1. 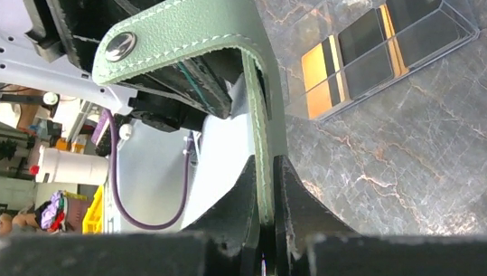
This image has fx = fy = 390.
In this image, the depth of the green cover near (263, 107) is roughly 10 cm.
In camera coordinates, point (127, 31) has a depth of 10 cm.
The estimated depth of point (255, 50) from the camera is 10 cm.
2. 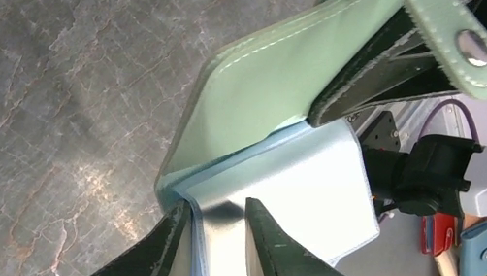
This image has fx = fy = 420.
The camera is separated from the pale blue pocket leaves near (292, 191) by 16 cm.
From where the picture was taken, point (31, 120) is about 30 cm away.
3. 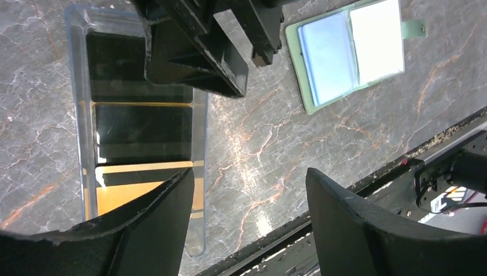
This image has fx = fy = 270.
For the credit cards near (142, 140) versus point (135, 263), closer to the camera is point (135, 263).
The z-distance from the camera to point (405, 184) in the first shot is 34 cm.
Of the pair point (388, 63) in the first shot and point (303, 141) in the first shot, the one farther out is point (303, 141) in the first shot.
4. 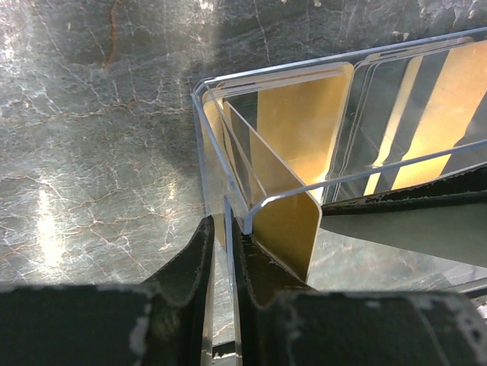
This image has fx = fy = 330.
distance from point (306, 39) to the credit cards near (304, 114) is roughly 3 cm
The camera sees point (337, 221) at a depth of 13 cm.
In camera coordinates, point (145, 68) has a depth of 11 cm.
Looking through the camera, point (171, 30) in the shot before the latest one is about 14 cm away.
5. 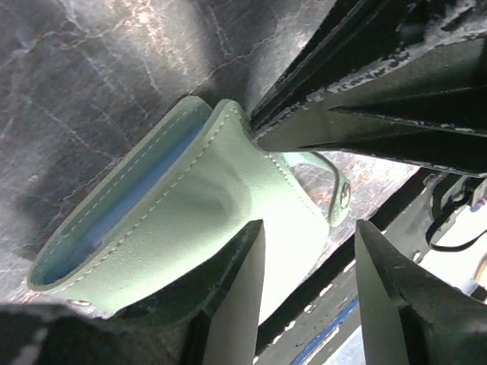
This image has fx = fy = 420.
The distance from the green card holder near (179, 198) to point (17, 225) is 4 cm.
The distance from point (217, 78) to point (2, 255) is 8 cm.
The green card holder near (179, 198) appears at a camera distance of 14 cm.
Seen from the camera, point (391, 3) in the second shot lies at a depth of 14 cm.
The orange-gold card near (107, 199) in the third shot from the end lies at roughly 25 cm from the camera.
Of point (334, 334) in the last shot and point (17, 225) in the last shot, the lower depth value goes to point (17, 225) in the last shot.
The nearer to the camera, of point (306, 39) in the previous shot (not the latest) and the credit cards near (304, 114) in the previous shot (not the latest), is point (306, 39) in the previous shot (not the latest).
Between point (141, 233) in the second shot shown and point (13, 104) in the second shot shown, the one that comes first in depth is point (13, 104) in the second shot shown.
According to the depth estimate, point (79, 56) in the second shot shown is 32 cm from the camera.
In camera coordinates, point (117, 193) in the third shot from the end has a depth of 25 cm.
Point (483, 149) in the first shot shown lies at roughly 29 cm from the camera.
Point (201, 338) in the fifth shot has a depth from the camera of 6 cm.
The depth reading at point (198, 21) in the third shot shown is 11 cm.
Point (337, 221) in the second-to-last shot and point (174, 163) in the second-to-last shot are 7 cm apart.
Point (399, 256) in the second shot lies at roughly 68 cm from the camera.
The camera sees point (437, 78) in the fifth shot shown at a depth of 10 cm.
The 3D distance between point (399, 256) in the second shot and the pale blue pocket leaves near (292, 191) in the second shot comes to 59 cm.
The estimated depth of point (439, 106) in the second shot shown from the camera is 69 cm.
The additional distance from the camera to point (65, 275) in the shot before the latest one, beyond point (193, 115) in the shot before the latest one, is 4 cm.
